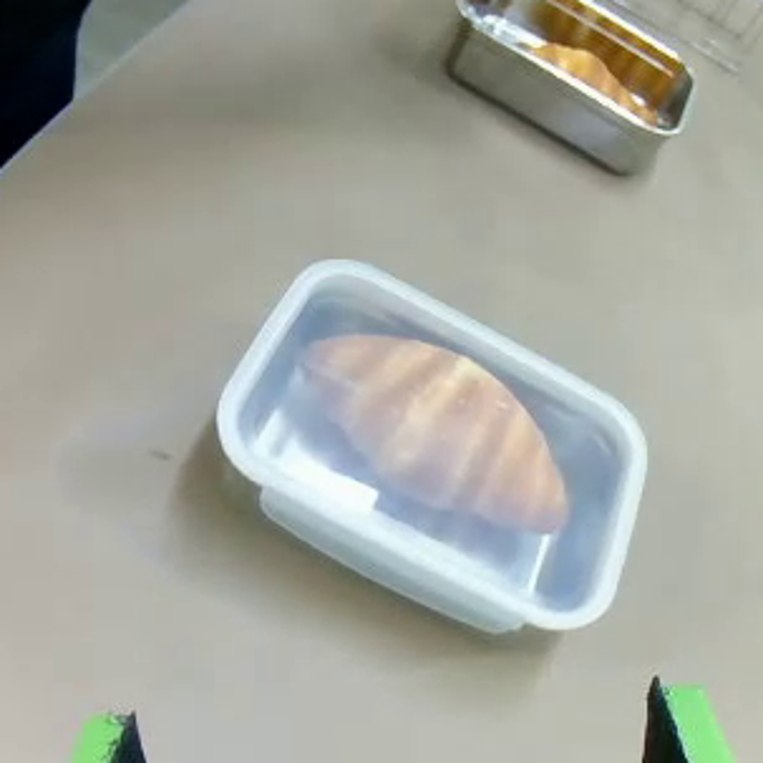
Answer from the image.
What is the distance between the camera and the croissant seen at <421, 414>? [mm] 421
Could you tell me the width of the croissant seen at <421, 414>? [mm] 70
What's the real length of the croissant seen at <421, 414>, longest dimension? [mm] 138
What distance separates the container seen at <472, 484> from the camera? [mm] 423
